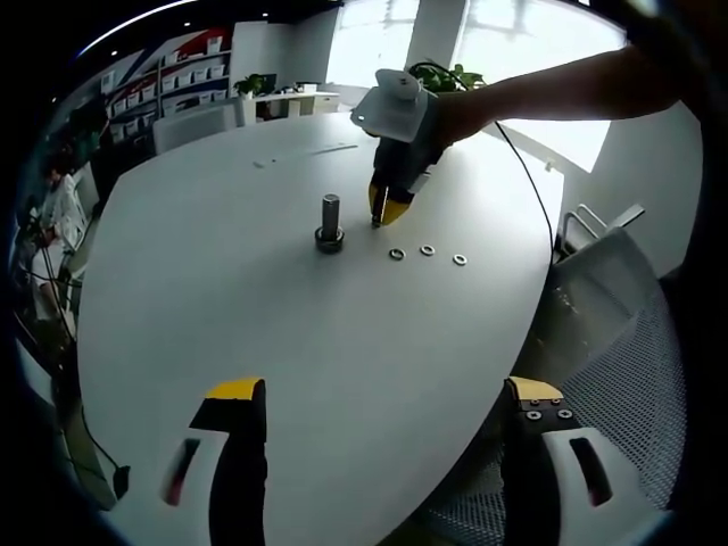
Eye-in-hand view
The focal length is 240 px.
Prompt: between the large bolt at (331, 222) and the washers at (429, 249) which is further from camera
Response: washers

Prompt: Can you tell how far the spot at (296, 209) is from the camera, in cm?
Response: 34.0

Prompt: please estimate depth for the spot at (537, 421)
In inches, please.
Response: 2.6

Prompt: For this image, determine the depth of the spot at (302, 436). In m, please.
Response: 0.143

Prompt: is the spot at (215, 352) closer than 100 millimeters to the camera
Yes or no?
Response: No

